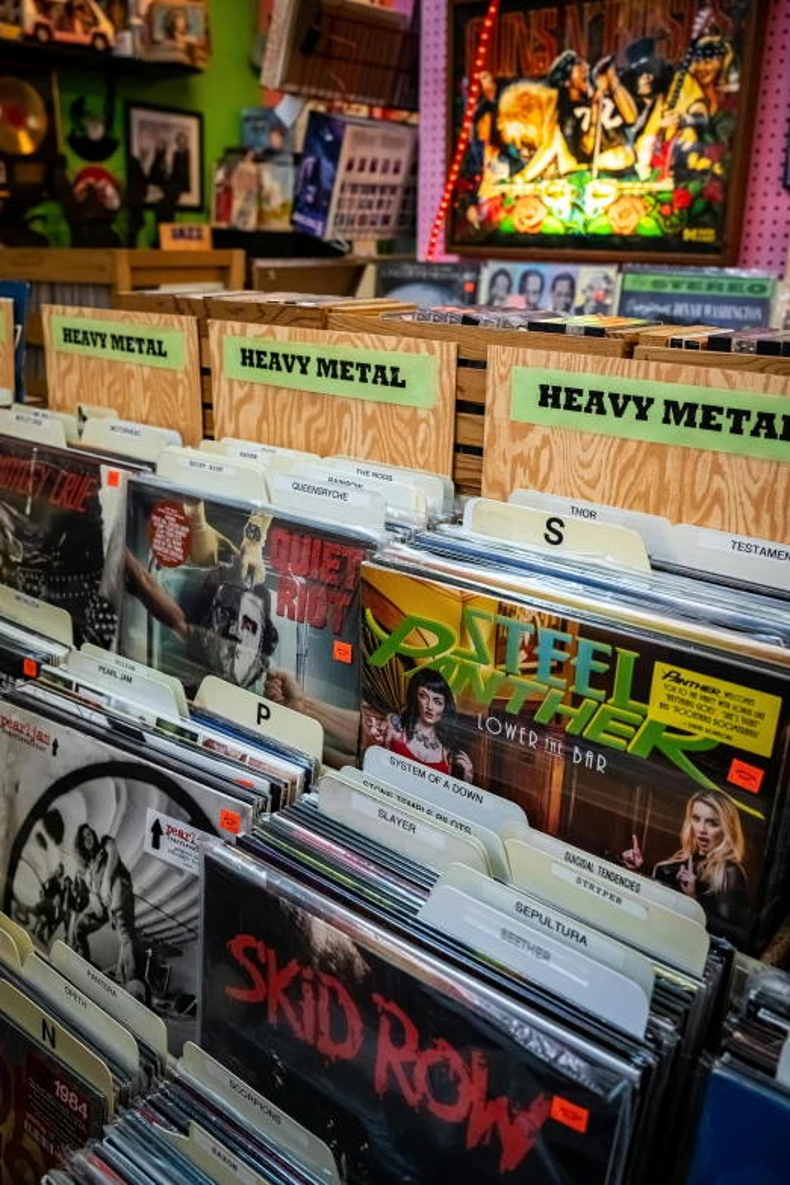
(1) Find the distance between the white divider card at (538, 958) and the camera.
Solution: That's 0.943 metres.
